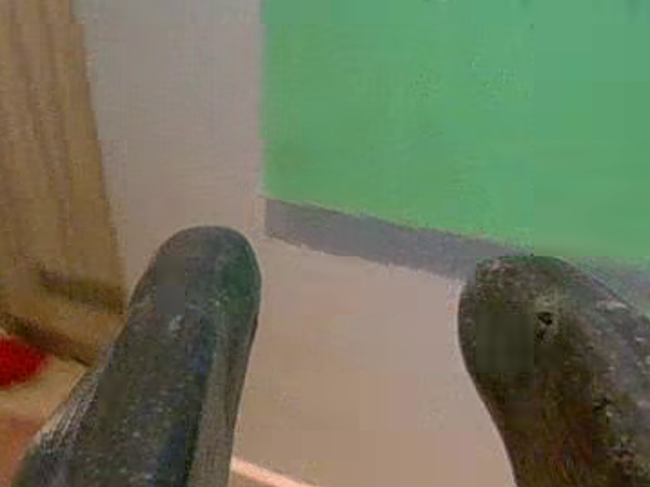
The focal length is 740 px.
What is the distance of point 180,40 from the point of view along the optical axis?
2.765 ft

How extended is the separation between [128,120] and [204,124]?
11.4 cm

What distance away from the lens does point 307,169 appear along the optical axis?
2.730 feet

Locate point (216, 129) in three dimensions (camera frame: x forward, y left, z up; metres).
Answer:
(0.871, 0.132, 0.136)

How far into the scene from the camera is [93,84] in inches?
36.11

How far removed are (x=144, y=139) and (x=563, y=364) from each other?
89.3 cm

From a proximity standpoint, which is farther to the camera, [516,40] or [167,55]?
[167,55]

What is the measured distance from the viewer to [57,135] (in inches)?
45.63

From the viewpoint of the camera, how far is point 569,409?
0.072 metres

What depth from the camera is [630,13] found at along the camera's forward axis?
635 mm

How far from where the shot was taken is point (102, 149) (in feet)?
3.129

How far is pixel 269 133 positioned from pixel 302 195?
8.0 centimetres

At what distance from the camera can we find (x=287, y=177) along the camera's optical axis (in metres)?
0.846

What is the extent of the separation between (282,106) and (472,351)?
0.726 metres

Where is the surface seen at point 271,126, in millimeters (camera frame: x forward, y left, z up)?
(827, 63, 133)

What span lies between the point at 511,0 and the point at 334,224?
1.039ft

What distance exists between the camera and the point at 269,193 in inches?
34.00

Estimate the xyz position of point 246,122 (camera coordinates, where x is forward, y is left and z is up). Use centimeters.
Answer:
(84.8, 9.4, 14.1)

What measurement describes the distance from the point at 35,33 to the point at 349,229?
611mm
